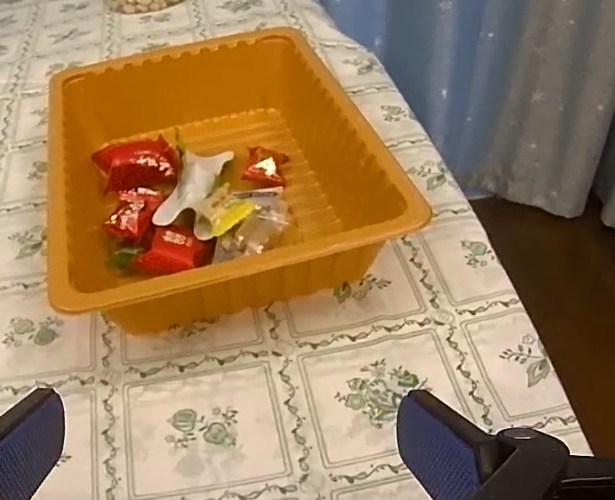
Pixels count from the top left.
What's the distance to the spot at (246, 425) from the camera position?
34 centimeters
What's the depth to the spot at (453, 92)?
123 centimeters
Depth estimate for the spot at (571, 316), please.
137 centimeters
What's the straight distance from the spot at (300, 89) over to the spot at (514, 327)?
25 centimeters
